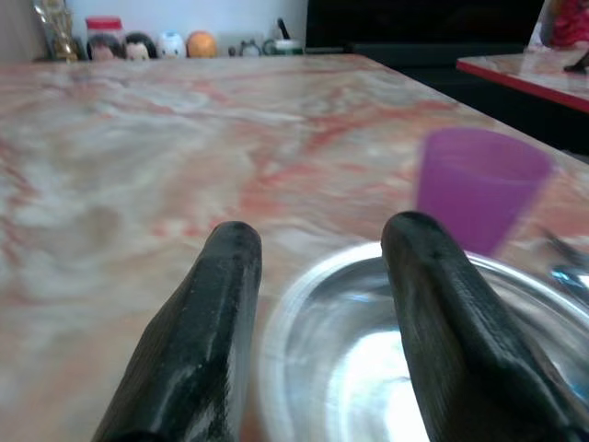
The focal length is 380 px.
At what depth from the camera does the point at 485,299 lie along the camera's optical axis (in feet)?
0.210

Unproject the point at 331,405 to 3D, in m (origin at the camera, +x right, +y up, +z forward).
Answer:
(0.016, -0.085, 0.167)

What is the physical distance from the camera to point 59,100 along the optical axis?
1.681 ft

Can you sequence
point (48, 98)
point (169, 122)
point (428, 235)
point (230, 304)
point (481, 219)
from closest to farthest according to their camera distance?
point (230, 304), point (428, 235), point (481, 219), point (169, 122), point (48, 98)

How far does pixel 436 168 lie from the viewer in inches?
8.24

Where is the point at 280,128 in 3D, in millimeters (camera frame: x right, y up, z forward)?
(-20, 111, 456)

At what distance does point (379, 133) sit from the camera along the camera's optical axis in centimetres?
45.8

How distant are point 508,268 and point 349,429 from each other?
0.370 ft

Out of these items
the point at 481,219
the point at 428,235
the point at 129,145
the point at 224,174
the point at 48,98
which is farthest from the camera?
the point at 48,98

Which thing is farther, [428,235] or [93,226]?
[93,226]

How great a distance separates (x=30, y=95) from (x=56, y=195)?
1.045 feet

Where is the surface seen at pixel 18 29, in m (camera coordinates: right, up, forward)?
(-0.720, 0.492, 0.960)

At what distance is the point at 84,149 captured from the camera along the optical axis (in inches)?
15.25

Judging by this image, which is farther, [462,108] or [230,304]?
[462,108]

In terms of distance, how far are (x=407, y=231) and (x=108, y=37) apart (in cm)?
130.5

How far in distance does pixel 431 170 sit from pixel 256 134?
0.869ft

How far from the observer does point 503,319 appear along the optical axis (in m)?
0.061

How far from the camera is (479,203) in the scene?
20.0 centimetres

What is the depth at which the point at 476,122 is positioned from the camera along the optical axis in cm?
50.5

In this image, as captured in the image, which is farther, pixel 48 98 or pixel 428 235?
pixel 48 98

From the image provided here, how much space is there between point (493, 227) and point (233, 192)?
0.677 ft

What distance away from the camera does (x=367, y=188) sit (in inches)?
13.54

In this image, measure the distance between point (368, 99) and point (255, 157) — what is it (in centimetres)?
26.4
